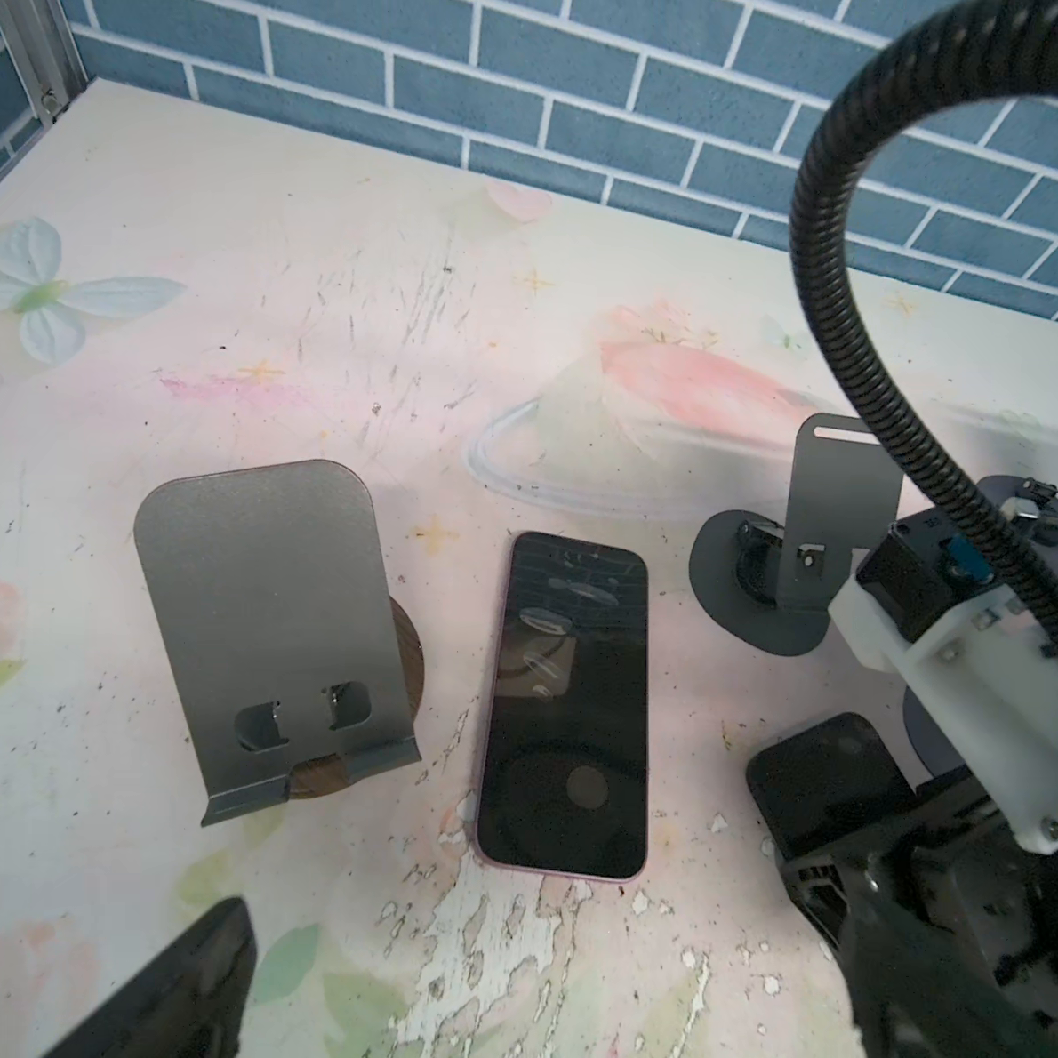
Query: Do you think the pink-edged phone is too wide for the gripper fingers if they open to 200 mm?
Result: no
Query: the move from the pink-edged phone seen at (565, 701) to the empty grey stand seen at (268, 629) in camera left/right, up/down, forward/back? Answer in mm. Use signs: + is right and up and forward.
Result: (-99, +38, -76)
